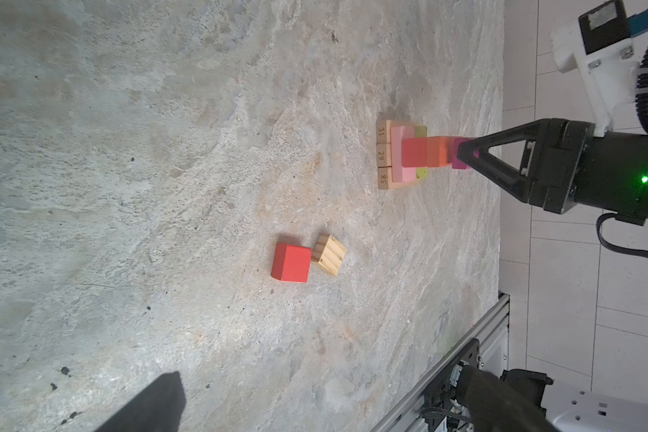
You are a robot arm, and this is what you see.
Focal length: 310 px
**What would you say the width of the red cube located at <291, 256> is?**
3 cm.

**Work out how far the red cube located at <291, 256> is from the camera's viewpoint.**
27 cm.

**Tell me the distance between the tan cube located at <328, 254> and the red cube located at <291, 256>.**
5 cm.

